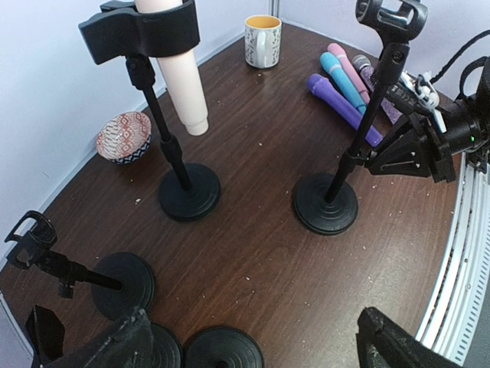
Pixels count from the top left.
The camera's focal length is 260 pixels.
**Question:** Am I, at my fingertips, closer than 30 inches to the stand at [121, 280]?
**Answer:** Yes.

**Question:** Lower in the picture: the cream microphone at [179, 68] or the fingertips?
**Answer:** The fingertips.

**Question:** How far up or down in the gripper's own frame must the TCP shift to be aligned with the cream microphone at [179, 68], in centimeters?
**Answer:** 10.1 centimeters up.

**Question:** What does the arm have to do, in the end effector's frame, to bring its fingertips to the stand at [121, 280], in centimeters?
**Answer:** 20.5 centimeters left, 18.0 centimeters down, 19.6 centimeters forward.

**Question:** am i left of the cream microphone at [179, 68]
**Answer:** No.

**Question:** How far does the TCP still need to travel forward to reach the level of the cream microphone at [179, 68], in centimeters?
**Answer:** About 15.6 centimeters.

